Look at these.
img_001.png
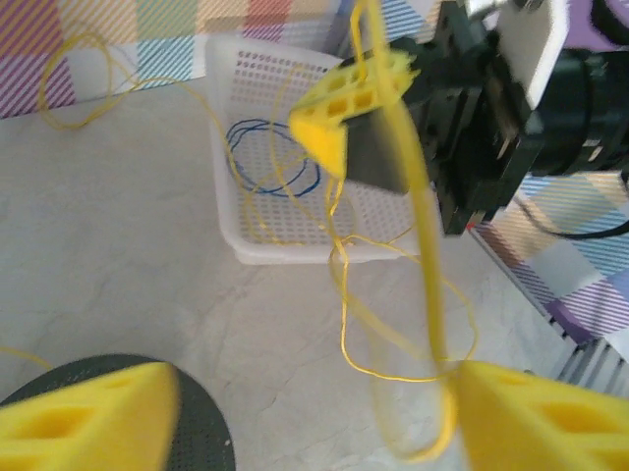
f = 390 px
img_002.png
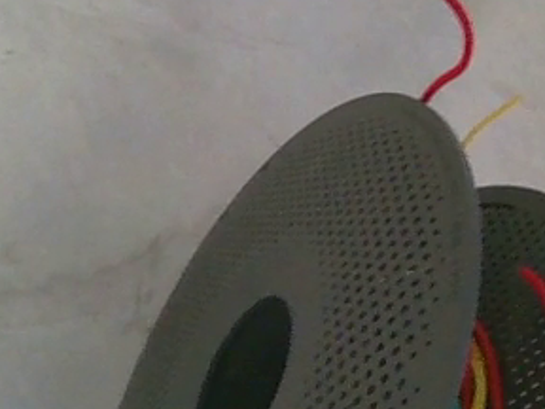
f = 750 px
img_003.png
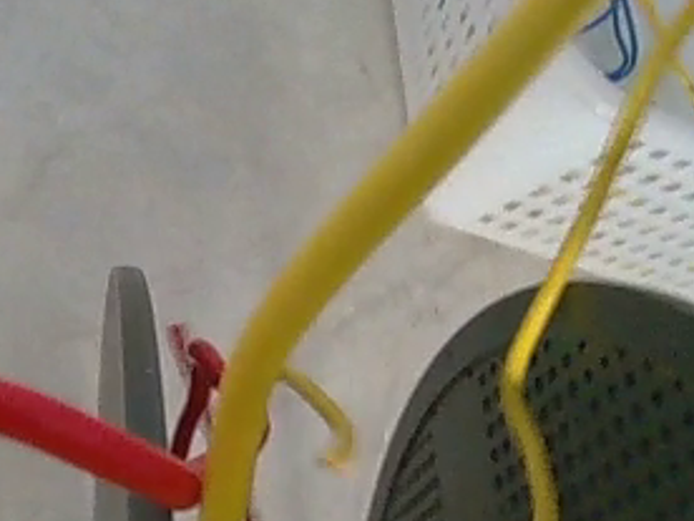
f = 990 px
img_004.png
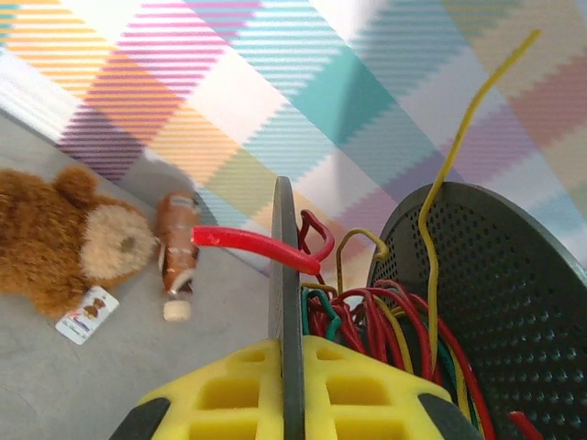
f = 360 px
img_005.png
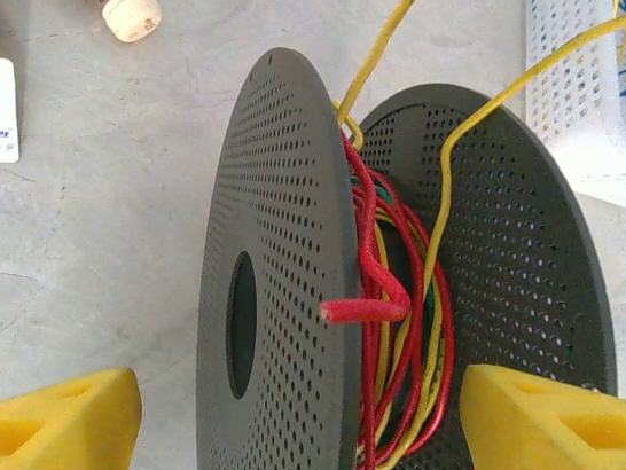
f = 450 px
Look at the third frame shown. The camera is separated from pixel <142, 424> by 86mm.
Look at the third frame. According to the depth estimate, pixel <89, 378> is 285mm from the camera.
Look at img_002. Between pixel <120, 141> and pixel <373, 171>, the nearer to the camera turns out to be pixel <373, 171>.
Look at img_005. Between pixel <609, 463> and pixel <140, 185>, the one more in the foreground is pixel <609, 463>.
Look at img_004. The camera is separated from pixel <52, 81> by 412mm.
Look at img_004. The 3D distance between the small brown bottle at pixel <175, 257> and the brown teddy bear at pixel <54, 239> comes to 152mm.
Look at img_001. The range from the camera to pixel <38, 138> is 474mm.
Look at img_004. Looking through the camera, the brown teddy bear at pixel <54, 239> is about 318mm away.
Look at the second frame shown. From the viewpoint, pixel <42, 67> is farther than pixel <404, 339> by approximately 167mm.
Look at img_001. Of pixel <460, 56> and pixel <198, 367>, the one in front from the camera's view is pixel <460, 56>.
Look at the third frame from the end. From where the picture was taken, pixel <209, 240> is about 341mm away.
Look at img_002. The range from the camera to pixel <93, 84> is 342mm.
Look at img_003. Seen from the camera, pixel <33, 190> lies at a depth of 310mm.
